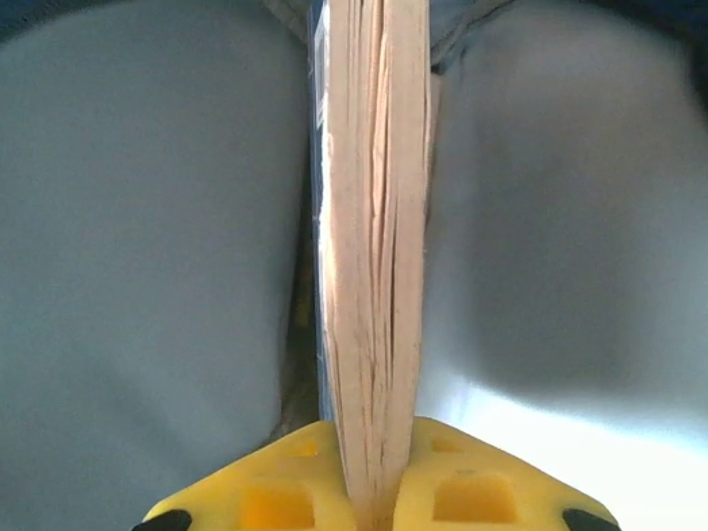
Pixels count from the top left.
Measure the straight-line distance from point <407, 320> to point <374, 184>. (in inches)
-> 0.7 inches
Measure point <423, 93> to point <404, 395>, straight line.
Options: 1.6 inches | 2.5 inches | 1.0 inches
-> 1.6 inches
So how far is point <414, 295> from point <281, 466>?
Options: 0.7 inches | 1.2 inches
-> 1.2 inches
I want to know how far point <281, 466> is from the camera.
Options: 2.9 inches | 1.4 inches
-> 2.9 inches
